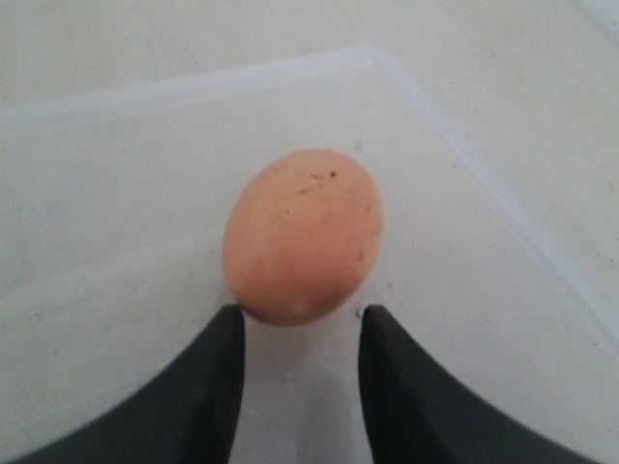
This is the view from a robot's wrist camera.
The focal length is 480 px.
(1) Point (313, 182) and point (546, 172): how much farther off is the second one (mm)? Number only.
Solution: 85
(2) Estimate the camera's range to point (134, 434). In mm, please. Number only.
Solution: 66
(3) Which sits closer to the camera, point (413, 163) or point (610, 379), in this frame?
Solution: point (610, 379)
(4) How far back from the lens is point (581, 290) (mm)? Number only.
Solution: 177
(5) Judging from the image, how far is point (610, 379) from point (134, 434) (mm)? Number only.
Solution: 155
(6) Depth of point (393, 21) from the viewer (mm)? Number only.
Solution: 263
